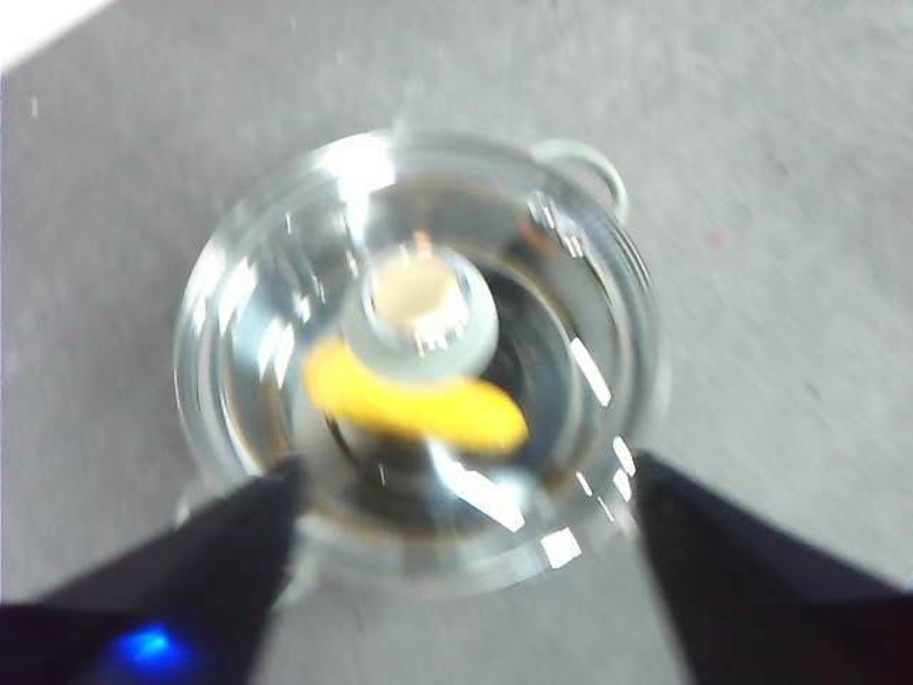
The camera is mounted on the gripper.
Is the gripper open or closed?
It is open.
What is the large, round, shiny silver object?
It looks like a metal pot or bowl.
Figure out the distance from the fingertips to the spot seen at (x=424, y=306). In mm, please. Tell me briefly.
Around 150mm, I'd say.
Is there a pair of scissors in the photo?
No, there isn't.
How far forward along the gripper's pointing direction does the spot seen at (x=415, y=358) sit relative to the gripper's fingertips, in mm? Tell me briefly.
Close to 148mm.
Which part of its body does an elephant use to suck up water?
An elephant uses its trunk to suck up water.
